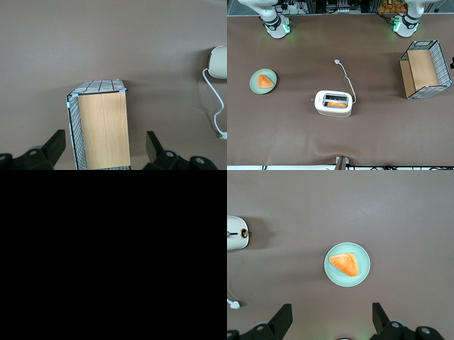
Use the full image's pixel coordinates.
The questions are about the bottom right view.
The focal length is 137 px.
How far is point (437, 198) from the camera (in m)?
0.566
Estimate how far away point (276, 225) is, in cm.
59.1
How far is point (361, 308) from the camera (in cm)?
66.1
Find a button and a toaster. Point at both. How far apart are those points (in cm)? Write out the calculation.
Button: pixel (243, 233), depth ≈ 55.4 cm
Toaster: pixel (236, 237), depth ≈ 52.1 cm
Gap in the image plane ≈ 2.2 cm
Depth gap = 55.4 − 52.1 = 3.3 cm
Distance = √(gap in the image plane² + depth gap²) = √(2.2² + 3.3²) = 4.0 cm
